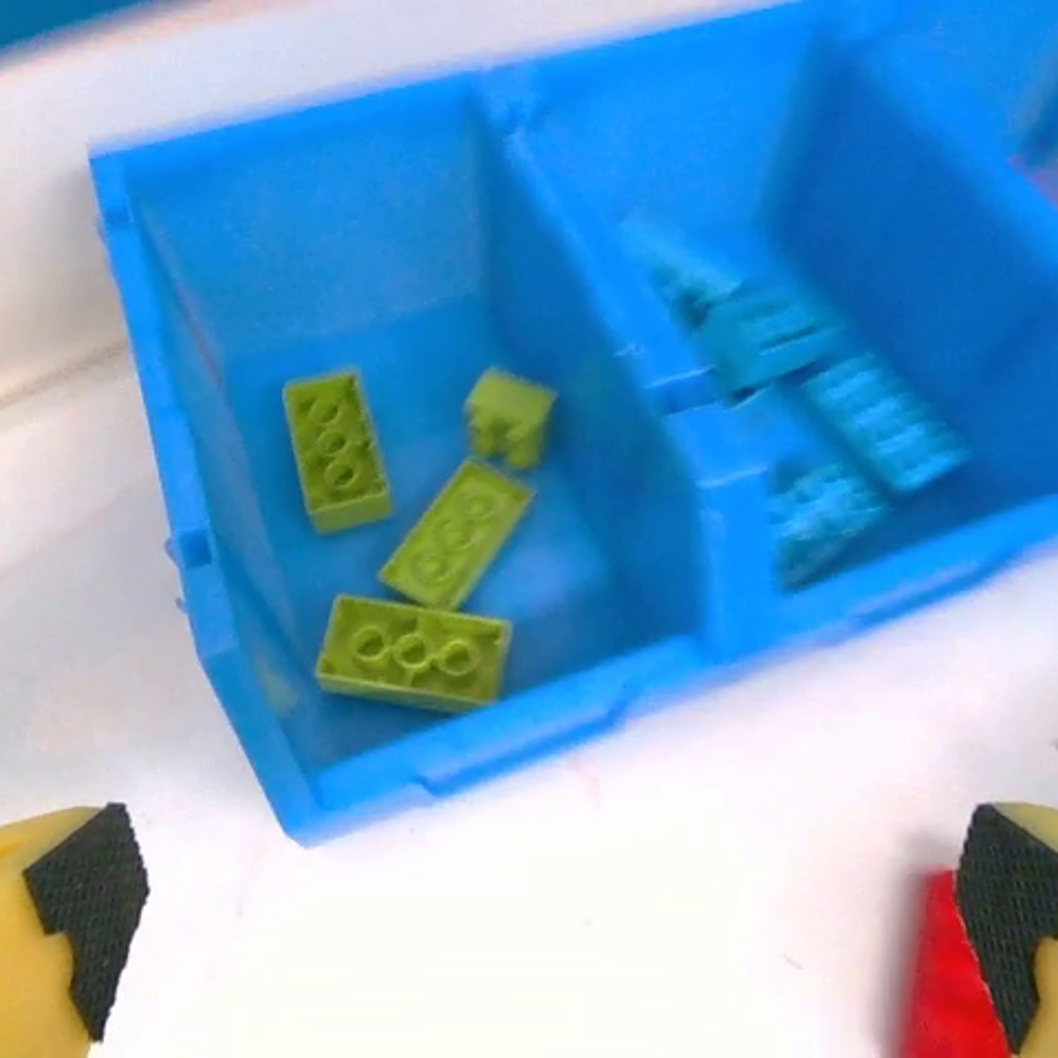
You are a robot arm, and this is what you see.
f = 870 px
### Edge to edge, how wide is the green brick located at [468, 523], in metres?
~0.032 m

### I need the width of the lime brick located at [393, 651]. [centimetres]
~3.4 cm

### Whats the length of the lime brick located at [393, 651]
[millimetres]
~65 mm

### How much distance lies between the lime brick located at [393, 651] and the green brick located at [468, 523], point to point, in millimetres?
~61 mm

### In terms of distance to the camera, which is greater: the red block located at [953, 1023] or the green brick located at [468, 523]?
The green brick

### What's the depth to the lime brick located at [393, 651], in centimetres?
~31.1 cm

